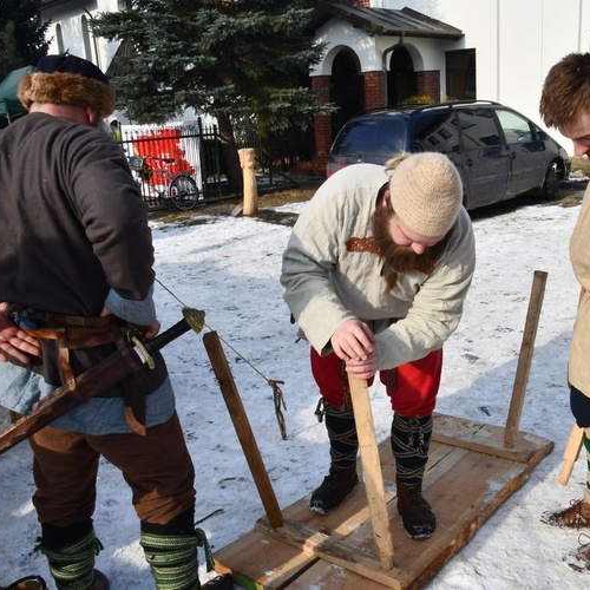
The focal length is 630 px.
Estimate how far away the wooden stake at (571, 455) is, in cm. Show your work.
Endpoints: (580, 428), (561, 485)
Real size ≈ 28.5 cm
Size in pixels = √((580 − 561)² + (485 − 428)²) = 60 px
Distance = focal length × real size / size in pixels = 630 × 28.5 / 60 = 299.2 cm
